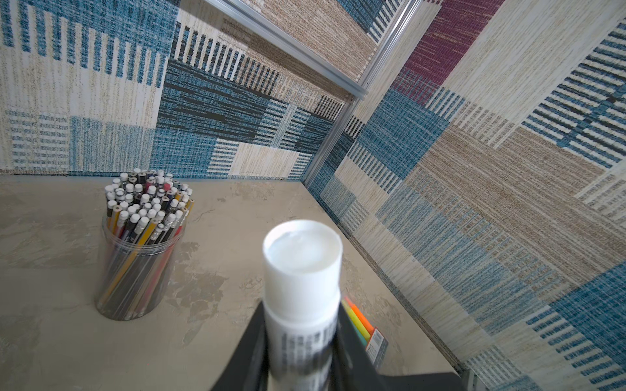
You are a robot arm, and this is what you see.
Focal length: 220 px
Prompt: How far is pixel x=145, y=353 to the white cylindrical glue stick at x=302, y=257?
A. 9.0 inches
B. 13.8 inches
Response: B. 13.8 inches

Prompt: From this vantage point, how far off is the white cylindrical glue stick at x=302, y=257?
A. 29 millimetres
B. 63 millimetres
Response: B. 63 millimetres

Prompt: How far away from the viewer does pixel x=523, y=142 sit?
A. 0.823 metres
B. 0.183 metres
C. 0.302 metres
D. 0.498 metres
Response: D. 0.498 metres

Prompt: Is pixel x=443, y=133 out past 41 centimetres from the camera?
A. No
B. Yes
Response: B. Yes

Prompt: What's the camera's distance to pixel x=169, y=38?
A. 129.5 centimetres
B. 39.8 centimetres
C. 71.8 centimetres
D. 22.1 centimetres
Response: B. 39.8 centimetres

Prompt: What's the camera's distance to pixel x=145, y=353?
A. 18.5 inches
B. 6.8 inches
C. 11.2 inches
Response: C. 11.2 inches

